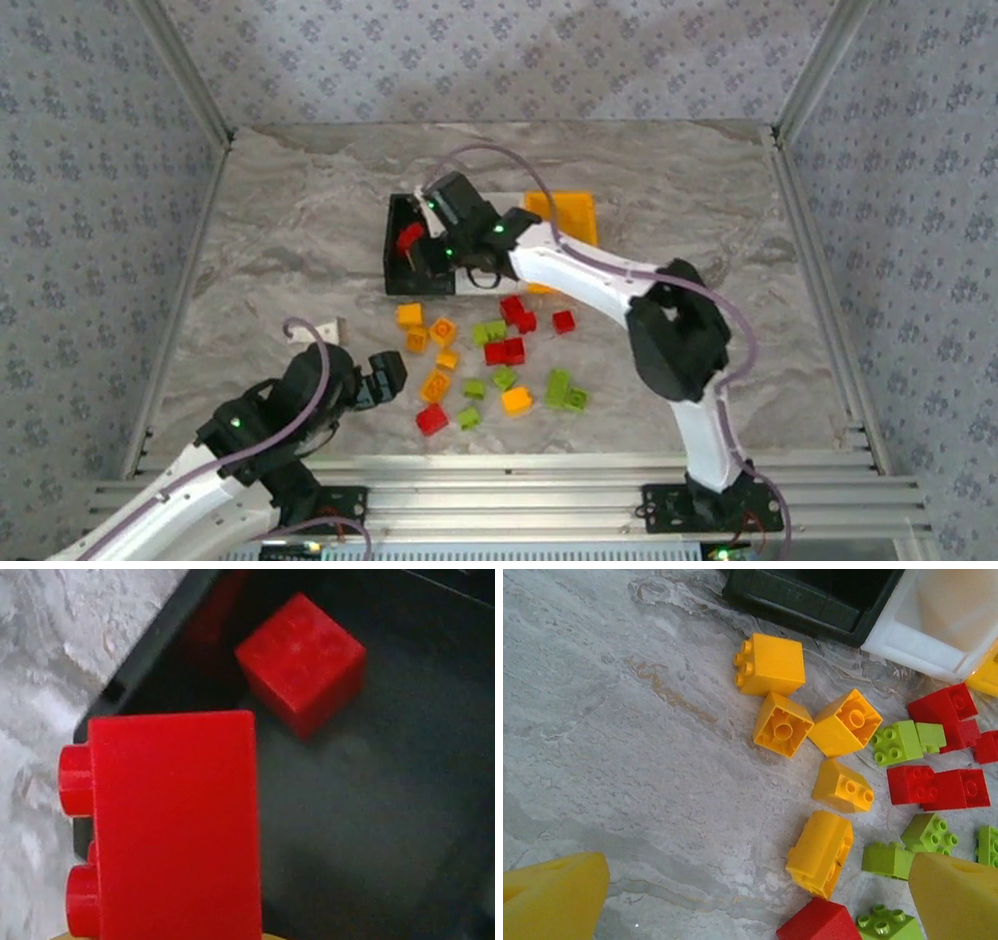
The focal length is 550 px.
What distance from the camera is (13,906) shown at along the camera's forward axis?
0.755 feet

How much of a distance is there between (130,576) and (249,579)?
0.103 metres

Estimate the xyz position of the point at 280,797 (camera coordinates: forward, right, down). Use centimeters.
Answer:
(22.0, 1.2, 1.7)

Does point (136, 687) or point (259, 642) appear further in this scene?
point (259, 642)

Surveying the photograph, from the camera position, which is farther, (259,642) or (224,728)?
(259,642)

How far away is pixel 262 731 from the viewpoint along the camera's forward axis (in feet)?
0.747

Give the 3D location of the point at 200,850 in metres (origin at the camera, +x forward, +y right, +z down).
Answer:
(0.060, -0.005, 0.011)

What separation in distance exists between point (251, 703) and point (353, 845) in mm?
69

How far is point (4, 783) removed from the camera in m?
0.246

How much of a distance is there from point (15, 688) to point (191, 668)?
0.407 feet

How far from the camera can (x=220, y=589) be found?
0.169 metres

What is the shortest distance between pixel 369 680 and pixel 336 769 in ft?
0.124

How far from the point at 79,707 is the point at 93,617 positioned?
0.151ft

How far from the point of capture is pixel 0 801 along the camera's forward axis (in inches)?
9.60

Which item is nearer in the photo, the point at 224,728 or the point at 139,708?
the point at 224,728

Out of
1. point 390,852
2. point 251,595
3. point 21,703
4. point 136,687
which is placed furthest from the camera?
point 21,703

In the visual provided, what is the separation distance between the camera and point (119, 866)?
0.059m

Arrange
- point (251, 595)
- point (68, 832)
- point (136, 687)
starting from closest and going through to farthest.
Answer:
point (136, 687), point (251, 595), point (68, 832)

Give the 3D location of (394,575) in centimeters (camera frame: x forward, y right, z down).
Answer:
(23.4, 5.9, -7.3)

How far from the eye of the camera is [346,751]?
22.1 cm

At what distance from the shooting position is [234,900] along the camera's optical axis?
6.1 cm

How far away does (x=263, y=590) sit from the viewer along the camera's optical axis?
0.630 feet
